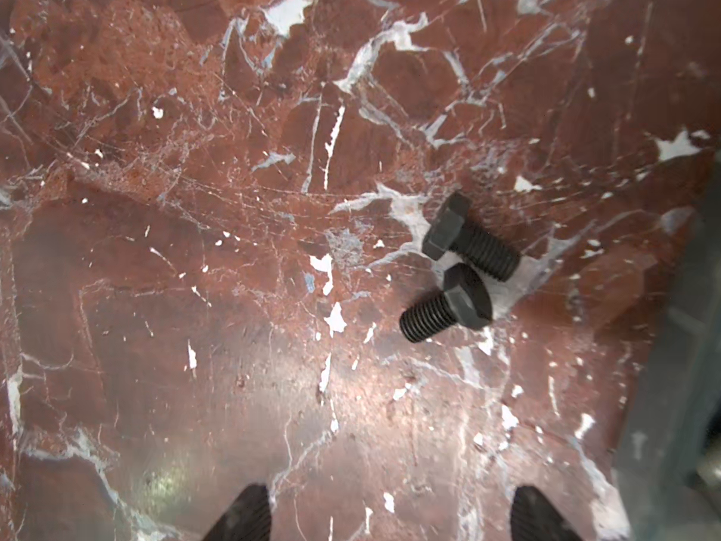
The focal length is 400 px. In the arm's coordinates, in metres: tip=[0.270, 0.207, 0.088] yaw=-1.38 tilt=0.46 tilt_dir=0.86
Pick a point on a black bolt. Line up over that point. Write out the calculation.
Black bolt: pixel (461, 304)
Where the gripper would land: (445, 381)
Error right in the picture: about 0.009 m
Error up in the picture: about 0.035 m
Picture right, in the arm's axes = (cos(yaw), sin(yaw)) = (cos(-1.38), sin(-1.38)) = (0.190, -0.982)
Picture up, in the arm's axes = (-sin(yaw), cos(yaw)) = (0.982, 0.190)
Move = error right * picture right + error up * picture up = 0.009 * (0.190, -0.982) + 0.035 * (0.982, 0.190) = (0.036, -0.002) m
Goal = tip + move = (0.270, 0.207) + (0.036, -0.002) = (0.306, 0.205) m
Length of the move = sqrt(0.036^2 + (-0.002)^2) = 0.036 m
Already lined up (within 0.02 m)? 0.036 >= 0.02, so no
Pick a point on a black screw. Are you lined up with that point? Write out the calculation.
Black screw: pixel (457, 234)
Where the gripper would land: (445, 381)
Error right in the picture: about 0.006 m
Error up in the picture: about 0.058 m
Picture right, in the arm's axes = (cos(yaw), sin(yaw)) = (cos(-1.38), sin(-1.38)) = (0.190, -0.982)
Picture up, in the arm's axes = (-sin(yaw), cos(yaw)) = (0.982, 0.190)
Move = error right * picture right + error up * picture up = 0.006 * (0.190, -0.982) + 0.058 * (0.982, 0.190) = (0.058, 0.005) m
Goal = tip + move = (0.270, 0.207) + (0.058, 0.005) = (0.328, 0.212) m
Length of the move = sqrt(0.058^2 + 0.005^2) = 0.058 m
Lined up (within 0.02 m)? 0.058 >= 0.02, so no
